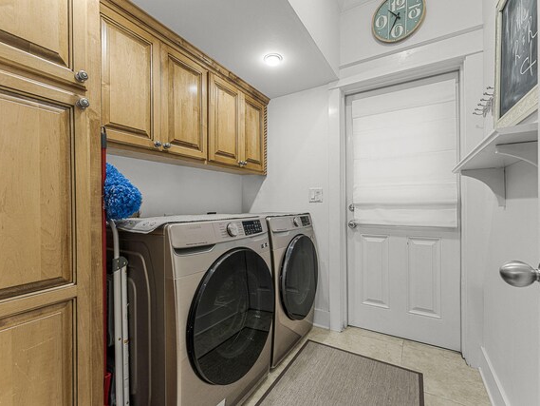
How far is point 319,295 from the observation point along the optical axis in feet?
7.33

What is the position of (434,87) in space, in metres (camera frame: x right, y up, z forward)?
(1.21, 0.86, 1.92)

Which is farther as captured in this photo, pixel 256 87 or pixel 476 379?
pixel 256 87

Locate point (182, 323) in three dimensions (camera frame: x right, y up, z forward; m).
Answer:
(-0.34, -0.47, 1.02)

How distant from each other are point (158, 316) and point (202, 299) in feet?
0.59

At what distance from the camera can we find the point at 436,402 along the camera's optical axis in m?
1.40

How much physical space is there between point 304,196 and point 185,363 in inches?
61.7

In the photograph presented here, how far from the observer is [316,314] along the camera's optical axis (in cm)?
224

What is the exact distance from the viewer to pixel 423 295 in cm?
198

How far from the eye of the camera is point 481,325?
5.42 feet

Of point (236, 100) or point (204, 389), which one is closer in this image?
point (204, 389)

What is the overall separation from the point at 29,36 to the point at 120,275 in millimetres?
833

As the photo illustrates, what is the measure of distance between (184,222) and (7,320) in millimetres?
588

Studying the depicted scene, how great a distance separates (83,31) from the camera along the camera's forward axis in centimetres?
84

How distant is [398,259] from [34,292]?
2160 millimetres

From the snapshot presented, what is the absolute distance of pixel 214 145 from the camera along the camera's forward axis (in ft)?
6.05

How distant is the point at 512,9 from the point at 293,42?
3.44 feet

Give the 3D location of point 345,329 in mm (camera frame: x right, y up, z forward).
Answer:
(638, -1060, 2187)

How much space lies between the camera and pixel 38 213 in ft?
2.43

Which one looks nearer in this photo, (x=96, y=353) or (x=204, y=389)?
(x=96, y=353)

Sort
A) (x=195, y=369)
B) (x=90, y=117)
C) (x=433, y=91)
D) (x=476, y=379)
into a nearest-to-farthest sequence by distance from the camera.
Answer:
(x=90, y=117)
(x=195, y=369)
(x=476, y=379)
(x=433, y=91)

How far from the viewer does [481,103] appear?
5.47ft

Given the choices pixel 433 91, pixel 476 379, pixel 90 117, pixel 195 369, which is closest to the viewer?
pixel 90 117
